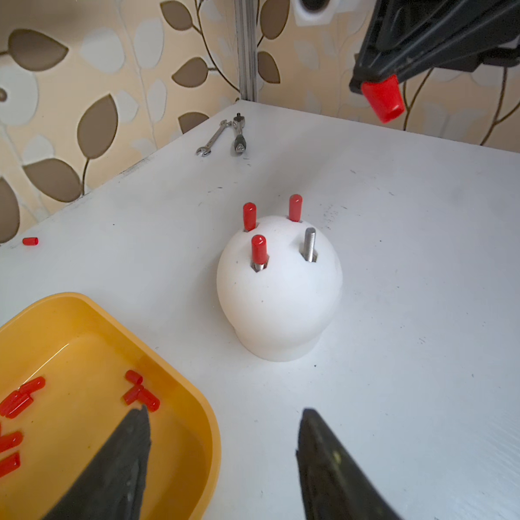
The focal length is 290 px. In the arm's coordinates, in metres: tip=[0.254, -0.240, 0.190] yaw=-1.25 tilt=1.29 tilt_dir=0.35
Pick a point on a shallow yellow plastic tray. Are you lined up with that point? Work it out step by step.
Shallow yellow plastic tray: at (63, 342)
Spot straight below the gripper: (251, 517)
Gap right in the image: about -0.197 m
Gap up in the image: about 0.143 m
Image right, in the arm's axes = (cos(yaw), sin(yaw)) = (cos(-1.25), sin(-1.25)) = (0.315, -0.949)
Image up, in the arm's axes = (-sin(yaw), cos(yaw)) = (0.949, 0.315)
Move = gap right * image right + gap up * image up = -0.197 * (0.315, -0.949) + 0.143 * (0.949, 0.315) = (0.074, 0.232) m
Target = tip + move = (0.254, -0.240) + (0.074, 0.232) = (0.328, -0.008) m
Length of the move = sqrt(0.074^2 + 0.232^2) = 0.244 m
Lined up (within 0.02 m)? 0.244 >= 0.02, so no
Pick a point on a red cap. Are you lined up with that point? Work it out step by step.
Red cap: at (384, 96)
Spot straight below the gripper: (251, 517)
Gap right in the image: about 0.083 m
Gap up in the image: about 0.113 m
Image right, in the arm's axes = (cos(yaw), sin(yaw)) = (cos(-1.25), sin(-1.25)) = (0.315, -0.949)
Image up, in the arm's axes = (-sin(yaw), cos(yaw)) = (0.949, 0.315)
Move = gap right * image right + gap up * image up = 0.083 * (0.315, -0.949) + 0.113 * (0.949, 0.315) = (0.133, -0.043) m
Target = tip + move = (0.254, -0.240) + (0.133, -0.043) = (0.387, -0.283) m
Length of the move = sqrt(0.133^2 + (-0.043)^2) = 0.140 m
Lined up (within 0.02 m)? 0.140 >= 0.02, so no
